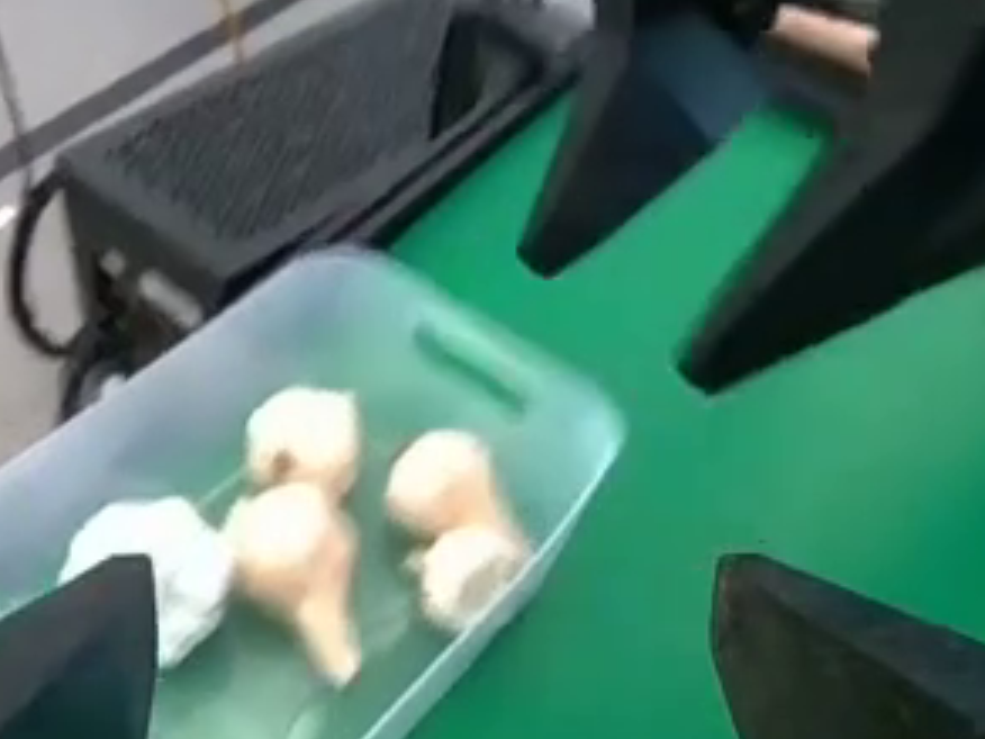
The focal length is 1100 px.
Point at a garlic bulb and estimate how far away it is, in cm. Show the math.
Location: (295, 534)
Opposite edges: (271, 612), (353, 536)
Apparent span = sqrt((353 - 271)^2 + (612 - 536)^2) = 112 px
True span ≈ 3.9 cm
Depth = focal length * true span / apparent span = 1100 * 3.9 / 112 = 38.3 cm
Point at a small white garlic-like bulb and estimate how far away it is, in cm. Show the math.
Location: (473, 558)
Opposite edges: (422, 611), (498, 535)
Apparent span = sqrt((498 - 422)^2 + (611 - 535)^2) = 107 px
True span ≈ 4.1 cm
Depth = focal length * true span / apparent span = 1100 * 4.1 / 107 = 42.1 cm
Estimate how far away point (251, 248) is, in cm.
92.2
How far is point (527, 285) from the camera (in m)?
0.54
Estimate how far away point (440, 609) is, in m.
0.39
